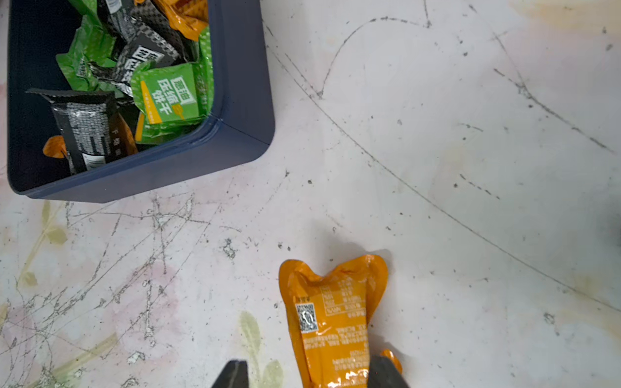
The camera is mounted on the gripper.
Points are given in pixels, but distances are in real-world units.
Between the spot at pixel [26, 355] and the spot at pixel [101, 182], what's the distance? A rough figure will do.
0.20 meters.
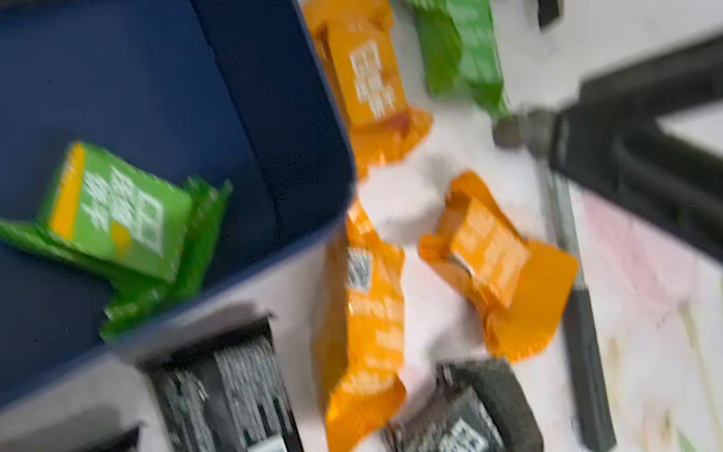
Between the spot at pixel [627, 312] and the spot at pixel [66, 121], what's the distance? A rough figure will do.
0.31 meters.
